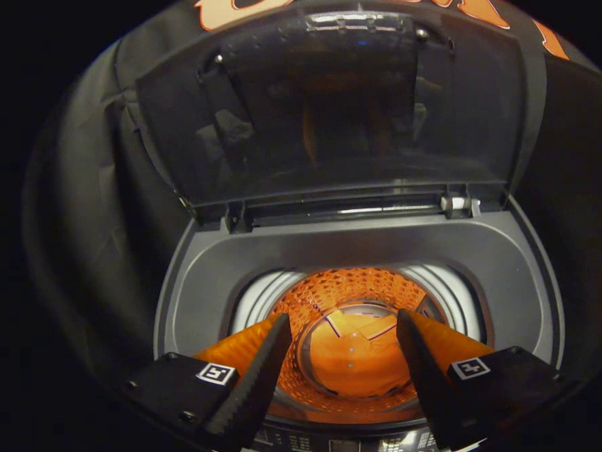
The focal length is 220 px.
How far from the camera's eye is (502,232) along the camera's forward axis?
13.2cm

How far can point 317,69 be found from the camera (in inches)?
4.80

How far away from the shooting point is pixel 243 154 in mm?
181

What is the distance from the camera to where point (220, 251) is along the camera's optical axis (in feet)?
0.71

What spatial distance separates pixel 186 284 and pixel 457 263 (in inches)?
10.81

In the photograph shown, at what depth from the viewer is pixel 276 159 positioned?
18.1 cm

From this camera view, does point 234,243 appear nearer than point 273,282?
Yes

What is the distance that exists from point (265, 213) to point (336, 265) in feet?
0.32

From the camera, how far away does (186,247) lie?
0.21 meters

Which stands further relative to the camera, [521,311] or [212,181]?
[212,181]

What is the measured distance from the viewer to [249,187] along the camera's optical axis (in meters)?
0.20

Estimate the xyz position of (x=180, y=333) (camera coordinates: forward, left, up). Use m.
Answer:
(0.160, 0.116, -0.108)

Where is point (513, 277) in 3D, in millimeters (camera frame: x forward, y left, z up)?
(118, -175, -50)

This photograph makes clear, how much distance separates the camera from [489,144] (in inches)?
4.92

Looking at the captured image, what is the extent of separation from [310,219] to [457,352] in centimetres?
17.1

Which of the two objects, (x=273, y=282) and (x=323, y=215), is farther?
(x=273, y=282)

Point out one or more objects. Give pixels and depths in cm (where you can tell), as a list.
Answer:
- orange garment (353, 361)
- tinted lid (336, 106): 14.2 cm
- washing machine (357, 249): 20.7 cm
- control panel (343, 446)

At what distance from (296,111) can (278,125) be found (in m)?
0.02
